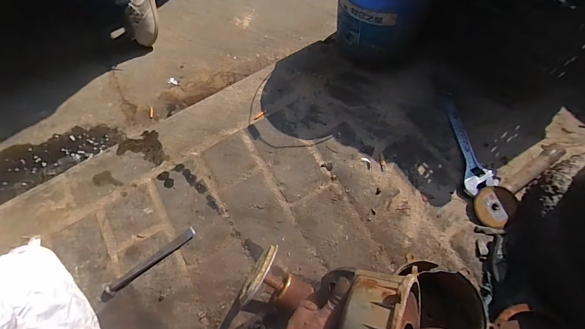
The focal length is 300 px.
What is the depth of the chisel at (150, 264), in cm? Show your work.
Opposite edges: (107, 292), (194, 230)
Real size ≈ 22.9 cm
Apparent size = √((194 − 107)² + (292 − 230)²) = 107 px
Depth = focal length × real size ÷ apparent size = 300 × 22.9 ÷ 107 = 64.2 cm
